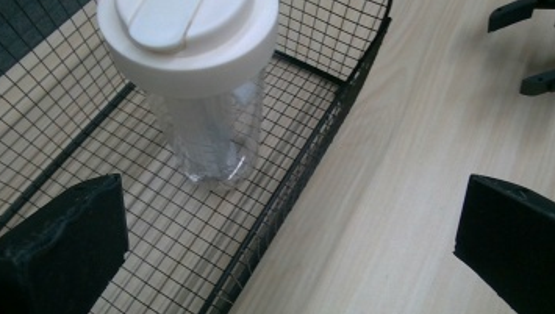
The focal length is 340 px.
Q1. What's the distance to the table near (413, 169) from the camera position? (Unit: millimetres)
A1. Around 329 millimetres.

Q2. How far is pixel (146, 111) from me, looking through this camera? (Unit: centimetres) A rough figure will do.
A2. Around 34 centimetres.

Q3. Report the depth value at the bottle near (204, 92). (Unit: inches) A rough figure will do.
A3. Around 6 inches.

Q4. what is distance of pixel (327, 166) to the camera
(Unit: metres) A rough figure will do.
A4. Around 0.33 metres.

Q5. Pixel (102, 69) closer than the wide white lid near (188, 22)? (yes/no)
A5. No.

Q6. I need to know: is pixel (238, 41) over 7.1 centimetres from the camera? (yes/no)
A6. Yes.

